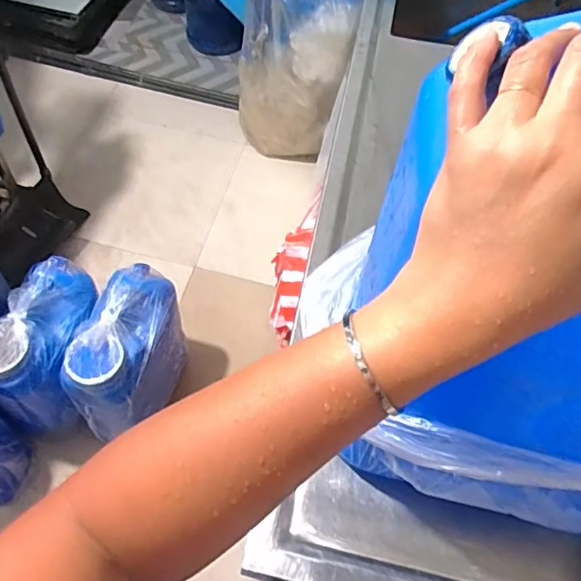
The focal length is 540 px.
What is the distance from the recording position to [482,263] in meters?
0.232

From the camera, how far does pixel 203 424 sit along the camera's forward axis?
0.264 metres

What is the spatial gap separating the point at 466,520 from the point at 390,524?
2.91 inches

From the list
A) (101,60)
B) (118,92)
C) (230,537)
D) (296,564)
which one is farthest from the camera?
(101,60)

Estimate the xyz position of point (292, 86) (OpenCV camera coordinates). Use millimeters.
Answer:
(0, -615, 1628)

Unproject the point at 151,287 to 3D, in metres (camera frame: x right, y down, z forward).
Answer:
(-0.314, -0.006, 1.191)

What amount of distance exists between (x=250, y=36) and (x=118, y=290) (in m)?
0.979

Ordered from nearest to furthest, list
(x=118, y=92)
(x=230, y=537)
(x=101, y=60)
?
1. (x=230, y=537)
2. (x=118, y=92)
3. (x=101, y=60)

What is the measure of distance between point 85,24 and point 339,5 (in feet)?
4.327

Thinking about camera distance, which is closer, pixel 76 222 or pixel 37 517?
pixel 37 517

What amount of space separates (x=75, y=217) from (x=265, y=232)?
61.5 cm

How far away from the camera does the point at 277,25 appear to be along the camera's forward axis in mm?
1592

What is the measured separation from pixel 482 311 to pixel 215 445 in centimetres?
13.5

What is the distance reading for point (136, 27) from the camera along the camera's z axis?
7.951 feet

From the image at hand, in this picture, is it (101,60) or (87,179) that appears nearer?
(87,179)

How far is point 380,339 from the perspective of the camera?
0.246 metres

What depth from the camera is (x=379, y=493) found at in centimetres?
55.3

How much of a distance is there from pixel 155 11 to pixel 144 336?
197.2cm

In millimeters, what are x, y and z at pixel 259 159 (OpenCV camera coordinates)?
(-112, -443, 1824)

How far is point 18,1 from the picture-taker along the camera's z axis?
208.0cm

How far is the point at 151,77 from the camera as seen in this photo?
2.267 m

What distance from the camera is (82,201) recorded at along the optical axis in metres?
1.737
